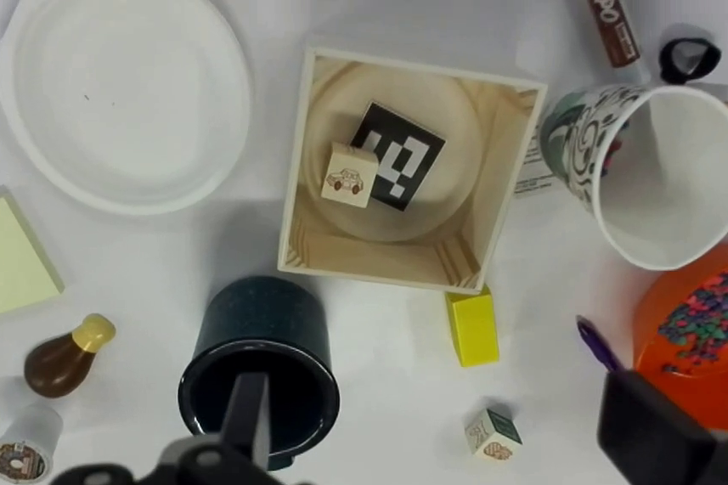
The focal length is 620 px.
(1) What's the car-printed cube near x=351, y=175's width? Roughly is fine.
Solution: 29mm.
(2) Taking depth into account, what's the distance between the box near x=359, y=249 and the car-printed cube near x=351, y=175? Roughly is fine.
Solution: 59mm.
